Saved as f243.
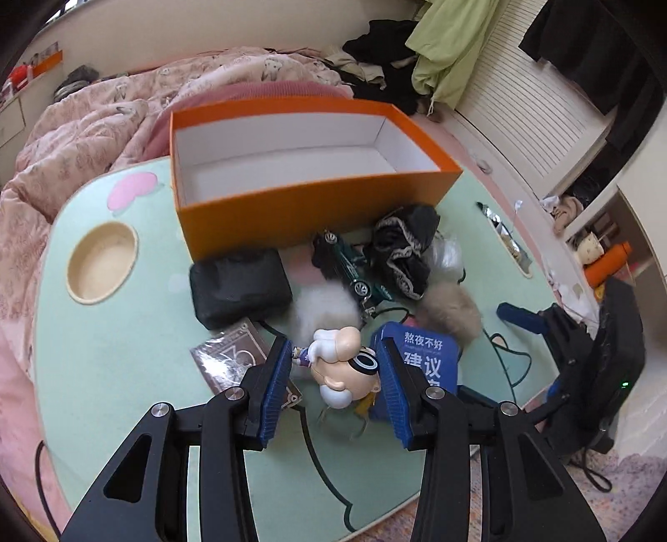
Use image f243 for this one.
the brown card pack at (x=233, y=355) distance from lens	5.0 in
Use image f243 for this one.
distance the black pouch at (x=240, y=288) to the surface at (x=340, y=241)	2.9 in
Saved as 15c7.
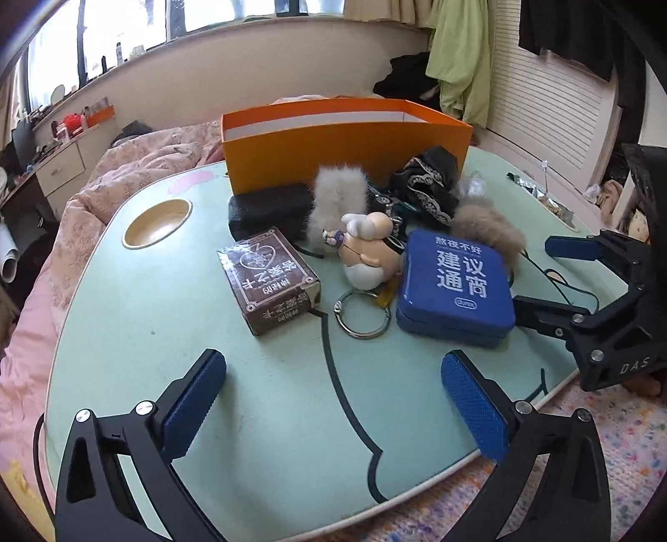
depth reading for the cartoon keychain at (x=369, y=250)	4.9 in
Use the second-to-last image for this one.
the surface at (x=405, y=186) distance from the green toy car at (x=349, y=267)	3.2 in
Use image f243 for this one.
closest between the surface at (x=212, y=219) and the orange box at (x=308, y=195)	The surface at (x=212, y=219)
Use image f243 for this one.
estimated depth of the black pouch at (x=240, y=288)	5.4 in
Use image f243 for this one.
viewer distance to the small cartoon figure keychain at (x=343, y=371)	4.9 in
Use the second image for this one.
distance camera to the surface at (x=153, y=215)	8.5 in
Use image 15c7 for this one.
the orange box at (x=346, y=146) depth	7.1 in
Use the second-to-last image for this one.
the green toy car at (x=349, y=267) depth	6.5 in
